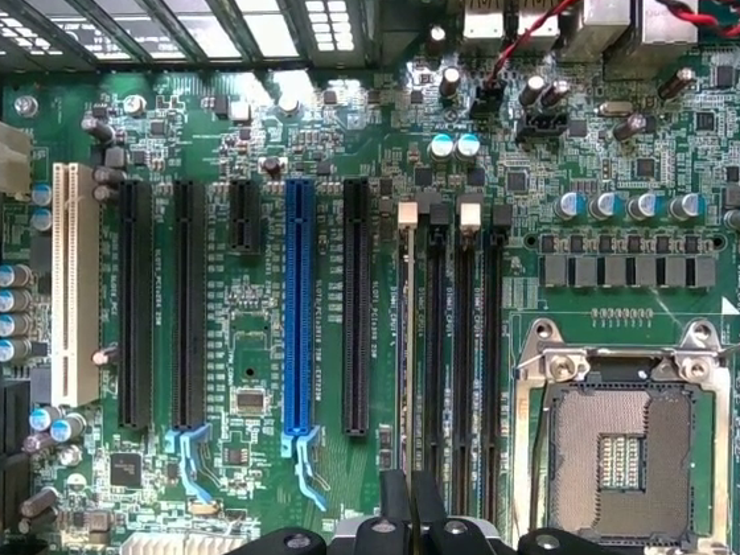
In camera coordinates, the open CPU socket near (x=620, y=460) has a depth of 18 centimeters.
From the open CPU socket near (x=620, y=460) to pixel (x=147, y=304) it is 18 centimeters.
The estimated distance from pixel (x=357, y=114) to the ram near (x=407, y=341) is 9 centimeters.
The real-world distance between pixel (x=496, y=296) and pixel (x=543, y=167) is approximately 5 centimeters.
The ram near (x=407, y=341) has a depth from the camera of 19 centimeters.
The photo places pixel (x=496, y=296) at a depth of 19 centimeters.
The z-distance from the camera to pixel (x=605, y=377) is 19 centimeters.
